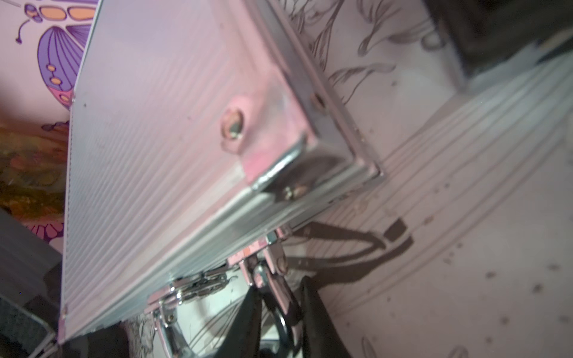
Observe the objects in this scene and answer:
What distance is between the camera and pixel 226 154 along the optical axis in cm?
5.2

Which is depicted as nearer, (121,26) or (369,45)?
(369,45)

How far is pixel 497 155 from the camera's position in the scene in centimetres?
6.3

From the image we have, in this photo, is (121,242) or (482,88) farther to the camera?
(121,242)

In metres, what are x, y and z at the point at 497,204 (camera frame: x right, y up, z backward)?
(0.067, -0.008, -0.062)

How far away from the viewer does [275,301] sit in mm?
83

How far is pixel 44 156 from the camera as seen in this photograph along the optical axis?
36.1cm

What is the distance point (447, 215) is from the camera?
0.227ft

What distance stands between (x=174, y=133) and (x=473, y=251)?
0.104m

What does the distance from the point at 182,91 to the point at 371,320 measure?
10.6cm

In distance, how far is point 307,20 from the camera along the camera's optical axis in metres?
0.114

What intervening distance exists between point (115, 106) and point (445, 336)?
0.182m

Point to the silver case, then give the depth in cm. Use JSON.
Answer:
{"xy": [155, 139], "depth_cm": 7.7}

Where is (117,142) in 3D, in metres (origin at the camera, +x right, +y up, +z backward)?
(-0.088, 0.017, -0.109)

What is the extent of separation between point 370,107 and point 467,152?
1.47 inches

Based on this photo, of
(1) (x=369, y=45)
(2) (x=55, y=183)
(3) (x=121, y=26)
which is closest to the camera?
(1) (x=369, y=45)

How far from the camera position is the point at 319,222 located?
98 millimetres

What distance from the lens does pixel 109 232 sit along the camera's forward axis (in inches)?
4.03
